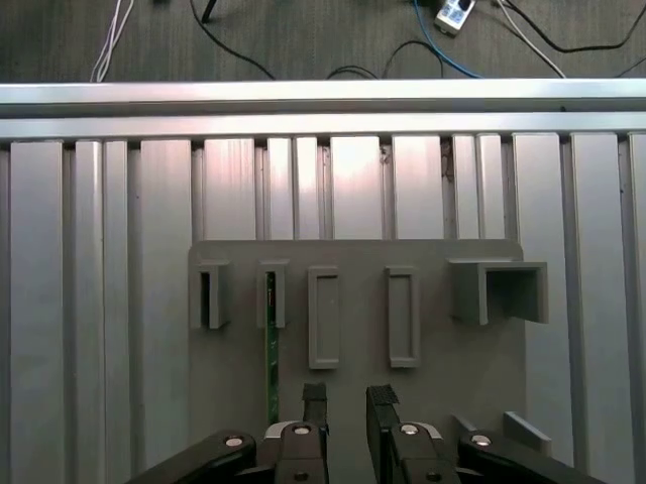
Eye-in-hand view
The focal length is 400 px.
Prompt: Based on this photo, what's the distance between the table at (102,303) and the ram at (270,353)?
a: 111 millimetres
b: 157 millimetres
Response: a: 111 millimetres

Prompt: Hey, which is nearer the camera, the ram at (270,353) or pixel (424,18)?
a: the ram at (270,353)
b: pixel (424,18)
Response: a: the ram at (270,353)

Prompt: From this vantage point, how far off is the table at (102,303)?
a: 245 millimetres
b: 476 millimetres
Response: a: 245 millimetres

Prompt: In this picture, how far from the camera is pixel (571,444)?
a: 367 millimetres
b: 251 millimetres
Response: b: 251 millimetres

